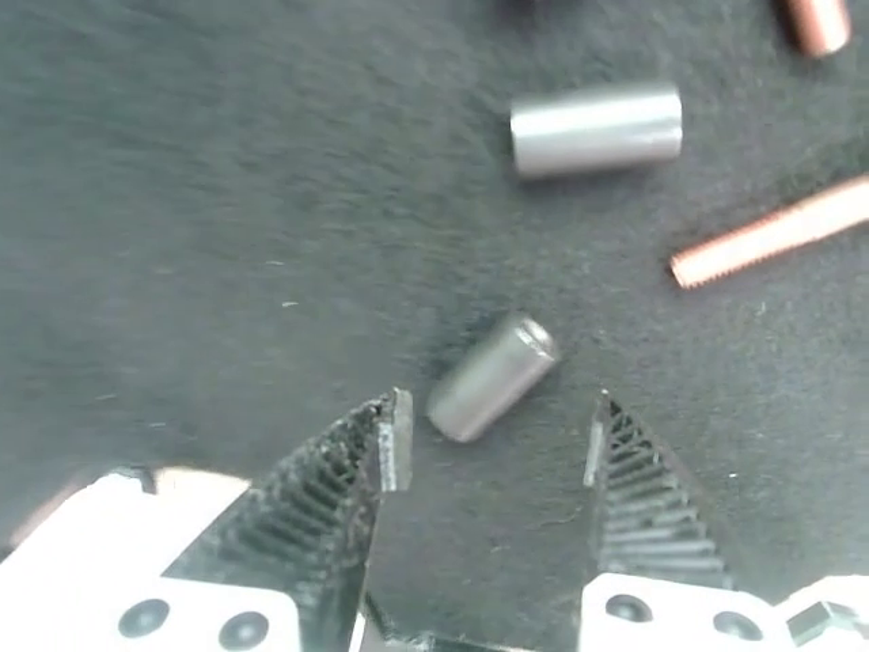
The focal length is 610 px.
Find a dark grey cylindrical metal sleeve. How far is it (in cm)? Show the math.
Location: (503, 367)
Edge pixels: (467, 354), (514, 401)
Size in pixels = sqrt((514 - 467)^2 + (401 - 354)^2) = 66 px
Physical size ≈ 1.9 cm
Depth = focal length * physical size / size in pixels = 610 * 1.9 / 66 = 17.6 cm
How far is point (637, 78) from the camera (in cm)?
14.4
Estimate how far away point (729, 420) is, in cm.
17.1
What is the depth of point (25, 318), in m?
0.20
